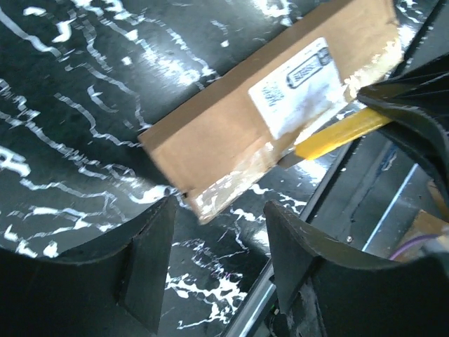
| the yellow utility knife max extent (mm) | 83 |
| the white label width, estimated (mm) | 51 |
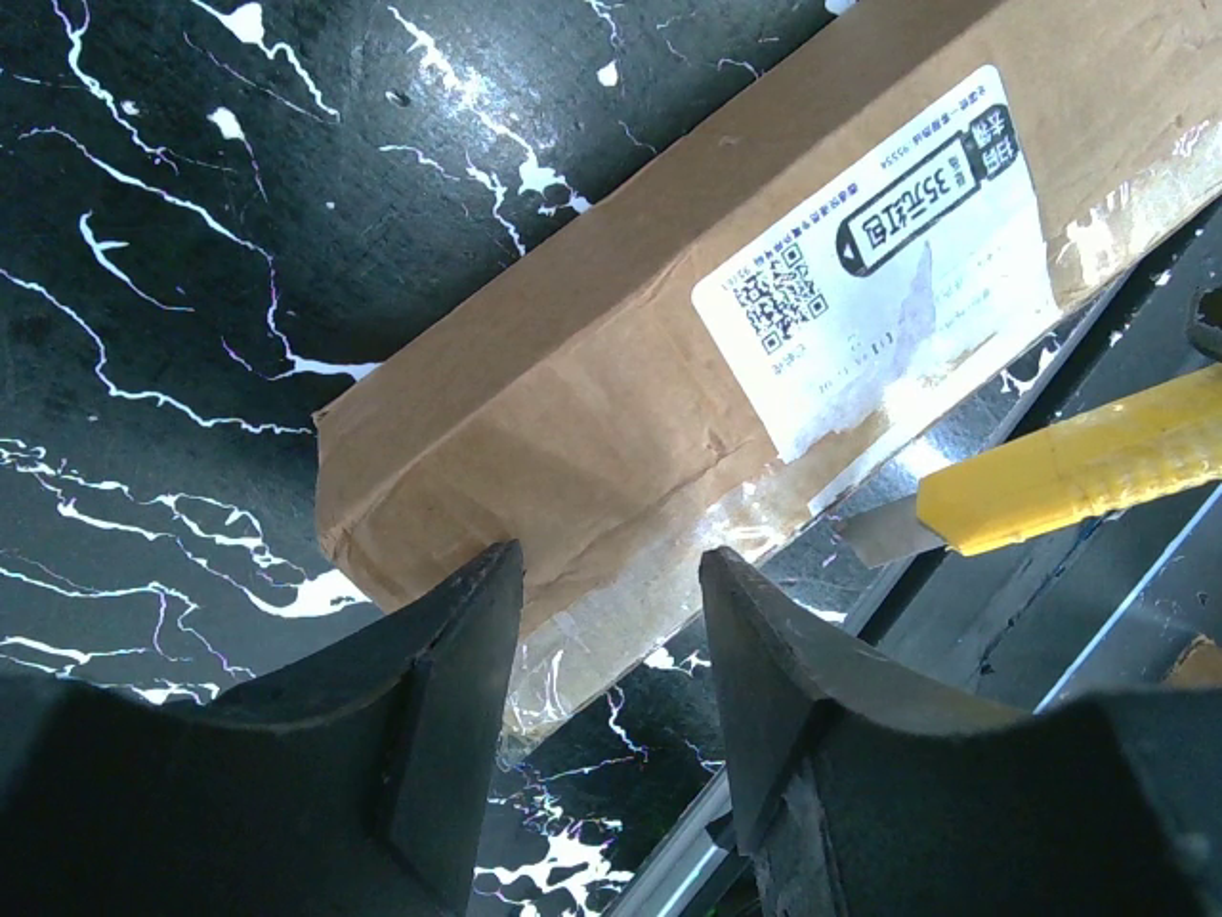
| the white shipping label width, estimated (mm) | 75 |
